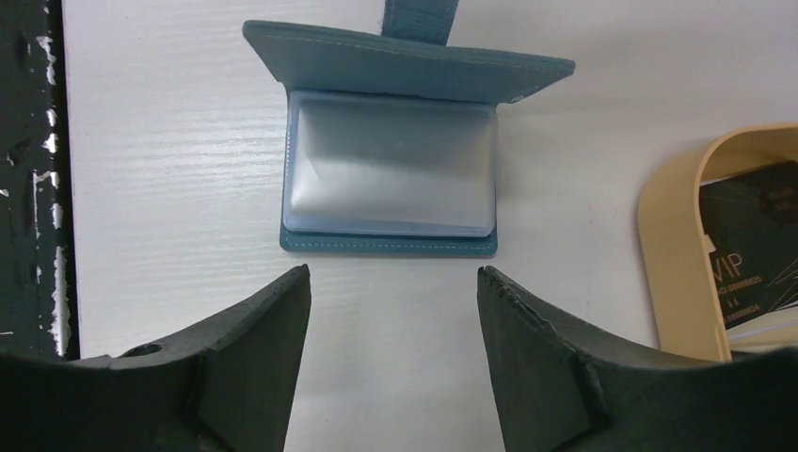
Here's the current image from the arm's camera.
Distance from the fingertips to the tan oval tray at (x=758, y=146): 19.4cm.
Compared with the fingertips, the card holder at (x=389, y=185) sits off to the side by 0.2cm to the left.
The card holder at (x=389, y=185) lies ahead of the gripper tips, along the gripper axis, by 4.5cm.
